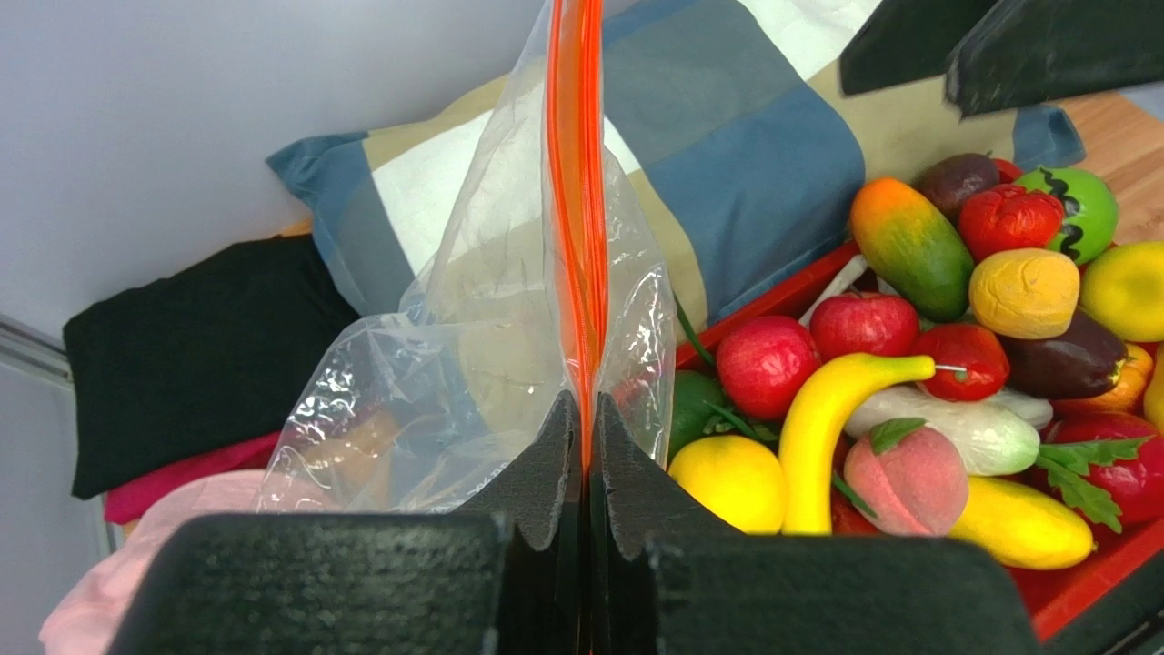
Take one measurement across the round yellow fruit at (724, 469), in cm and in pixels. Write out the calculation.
Real span ~ 7.3 cm
Edges: (686, 444), (785, 510)
Apparent span = sqrt((785 - 686)**2 + (510 - 444)**2) = 119 px
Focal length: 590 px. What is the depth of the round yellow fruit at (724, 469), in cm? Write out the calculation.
Distance from the camera = focal length * real span / apparent span = 590 * 7.3 / 119 = 36.2 cm
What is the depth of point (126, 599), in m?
0.364
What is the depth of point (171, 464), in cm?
52.9
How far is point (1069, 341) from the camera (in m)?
0.407
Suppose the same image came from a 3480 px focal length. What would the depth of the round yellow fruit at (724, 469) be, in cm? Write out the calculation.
Distance from the camera = focal length * real span / apparent span = 3480 * 7.3 / 119 = 213.5 cm
